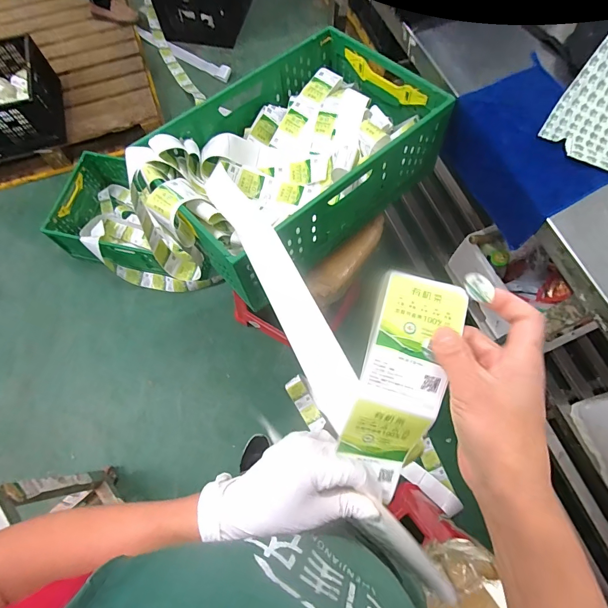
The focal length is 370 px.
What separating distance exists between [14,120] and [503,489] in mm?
2405

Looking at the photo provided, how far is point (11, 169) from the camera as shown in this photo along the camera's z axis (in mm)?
2221

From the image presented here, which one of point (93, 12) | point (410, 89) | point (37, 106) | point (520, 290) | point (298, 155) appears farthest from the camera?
point (93, 12)

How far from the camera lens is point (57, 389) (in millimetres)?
1655

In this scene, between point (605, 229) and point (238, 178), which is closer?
point (605, 229)

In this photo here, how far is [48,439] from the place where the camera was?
61.50 inches

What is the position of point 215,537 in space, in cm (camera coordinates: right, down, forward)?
(-6.7, 17.6, 28.1)

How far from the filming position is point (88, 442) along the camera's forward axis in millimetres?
1529

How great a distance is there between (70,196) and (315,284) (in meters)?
1.508

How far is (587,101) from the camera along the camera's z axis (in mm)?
768

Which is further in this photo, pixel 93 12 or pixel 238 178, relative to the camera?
pixel 93 12

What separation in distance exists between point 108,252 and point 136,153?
0.984m

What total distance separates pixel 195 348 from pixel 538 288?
1.293 m

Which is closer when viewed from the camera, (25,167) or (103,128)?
(103,128)

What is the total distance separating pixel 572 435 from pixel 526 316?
1.124 metres

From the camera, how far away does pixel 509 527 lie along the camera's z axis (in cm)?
22.6

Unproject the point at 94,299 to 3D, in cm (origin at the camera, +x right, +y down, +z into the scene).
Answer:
(-99.1, -2.0, 175.4)

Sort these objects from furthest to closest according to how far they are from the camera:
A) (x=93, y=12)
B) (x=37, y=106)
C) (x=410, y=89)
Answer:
(x=93, y=12), (x=37, y=106), (x=410, y=89)

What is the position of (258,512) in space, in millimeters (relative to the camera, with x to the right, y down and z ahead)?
(-36, 166, 295)

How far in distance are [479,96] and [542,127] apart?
0.140 metres

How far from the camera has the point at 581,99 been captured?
30.20 inches

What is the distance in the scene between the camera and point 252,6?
230.7 centimetres

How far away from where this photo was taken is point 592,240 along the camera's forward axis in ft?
2.243
